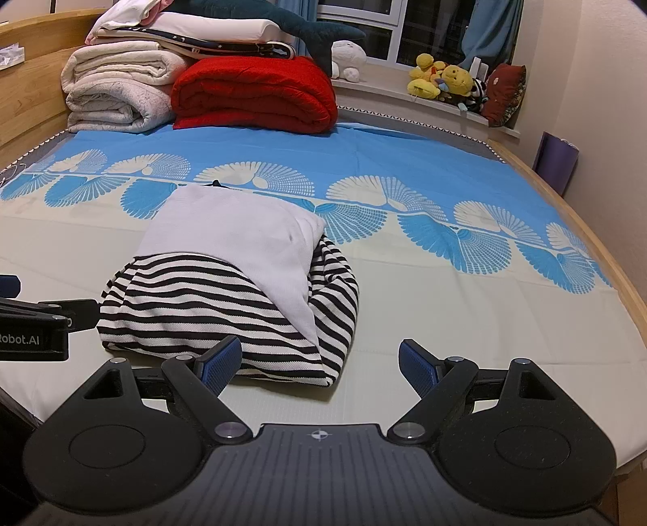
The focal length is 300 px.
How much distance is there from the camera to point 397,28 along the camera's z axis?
4.696 feet

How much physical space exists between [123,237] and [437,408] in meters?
0.528

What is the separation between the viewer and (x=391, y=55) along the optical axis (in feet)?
5.146

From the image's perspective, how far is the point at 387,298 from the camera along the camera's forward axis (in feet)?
1.300

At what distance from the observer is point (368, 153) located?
0.855 metres

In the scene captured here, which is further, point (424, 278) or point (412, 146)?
point (412, 146)

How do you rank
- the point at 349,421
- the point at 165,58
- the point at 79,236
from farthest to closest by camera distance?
the point at 165,58 → the point at 79,236 → the point at 349,421

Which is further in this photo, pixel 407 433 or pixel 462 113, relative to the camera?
pixel 462 113

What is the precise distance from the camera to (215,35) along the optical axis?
2.190ft

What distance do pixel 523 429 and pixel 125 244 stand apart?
53.0cm

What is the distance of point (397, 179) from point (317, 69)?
54.1cm

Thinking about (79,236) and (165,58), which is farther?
(165,58)

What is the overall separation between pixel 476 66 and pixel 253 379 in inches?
75.20

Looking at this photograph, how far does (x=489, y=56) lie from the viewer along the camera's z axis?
47.43 inches

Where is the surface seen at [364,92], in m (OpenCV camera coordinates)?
(0.184, -0.884, 1.248)

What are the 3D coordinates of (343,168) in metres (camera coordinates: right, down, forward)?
(0.043, -0.276, 0.731)

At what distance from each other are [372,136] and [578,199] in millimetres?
1058

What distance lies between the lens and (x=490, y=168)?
1004 mm

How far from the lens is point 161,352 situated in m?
0.255

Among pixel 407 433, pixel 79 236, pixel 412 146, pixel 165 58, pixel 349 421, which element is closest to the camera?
pixel 407 433

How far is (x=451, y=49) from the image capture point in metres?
1.424

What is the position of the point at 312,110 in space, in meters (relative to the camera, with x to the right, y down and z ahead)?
(-0.042, -0.512, 0.828)

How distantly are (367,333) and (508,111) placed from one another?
1.473 meters
